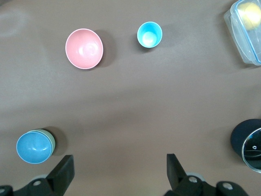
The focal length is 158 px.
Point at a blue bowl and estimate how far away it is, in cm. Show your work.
Position in the image: (34, 147)
Opposite edges: (21, 135), (45, 159)
Apparent size = √((45 − 21)² + (159 − 135)²) = 34 px
True size ≈ 13.7 cm
Depth = focal length × true size ÷ apparent size = 158 × 13.7 ÷ 34 = 63.7 cm
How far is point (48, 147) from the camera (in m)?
0.657
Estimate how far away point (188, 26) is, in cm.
54.0
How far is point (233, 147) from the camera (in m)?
0.587
